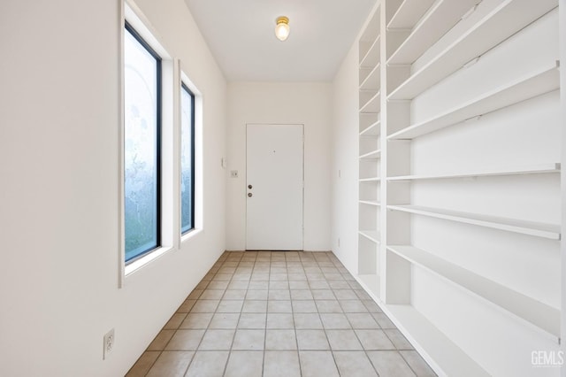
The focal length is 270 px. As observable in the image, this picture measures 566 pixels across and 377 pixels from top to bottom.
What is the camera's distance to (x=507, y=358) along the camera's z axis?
1252 millimetres

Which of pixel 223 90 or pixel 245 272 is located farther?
pixel 223 90

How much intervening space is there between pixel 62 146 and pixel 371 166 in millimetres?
2586

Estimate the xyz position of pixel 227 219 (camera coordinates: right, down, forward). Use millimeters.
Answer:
(-874, 496, 4230)

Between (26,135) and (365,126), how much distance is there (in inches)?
105

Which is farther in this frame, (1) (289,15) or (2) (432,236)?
(1) (289,15)

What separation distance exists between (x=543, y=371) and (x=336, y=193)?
9.45ft

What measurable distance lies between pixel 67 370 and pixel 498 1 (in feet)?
8.23

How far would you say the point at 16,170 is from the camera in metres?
0.82

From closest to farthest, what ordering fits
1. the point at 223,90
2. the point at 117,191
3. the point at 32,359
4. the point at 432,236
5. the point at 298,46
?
1. the point at 32,359
2. the point at 117,191
3. the point at 432,236
4. the point at 298,46
5. the point at 223,90

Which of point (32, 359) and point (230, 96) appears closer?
point (32, 359)

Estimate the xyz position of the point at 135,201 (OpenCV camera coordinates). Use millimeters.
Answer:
(-966, 84, 1756)

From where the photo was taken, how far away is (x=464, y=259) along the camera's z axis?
154 cm

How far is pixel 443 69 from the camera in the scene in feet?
5.14

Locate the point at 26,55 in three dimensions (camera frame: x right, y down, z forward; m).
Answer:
(-0.81, -0.42, 0.85)

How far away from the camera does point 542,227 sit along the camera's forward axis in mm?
972

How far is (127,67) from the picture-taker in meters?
1.65

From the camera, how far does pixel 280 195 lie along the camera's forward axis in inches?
167

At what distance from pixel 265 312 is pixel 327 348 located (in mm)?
631

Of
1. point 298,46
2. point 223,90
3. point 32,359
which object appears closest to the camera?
point 32,359

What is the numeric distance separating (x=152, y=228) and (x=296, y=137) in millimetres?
2763

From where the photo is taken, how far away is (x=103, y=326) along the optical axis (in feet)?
4.07

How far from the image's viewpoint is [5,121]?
0.79 meters
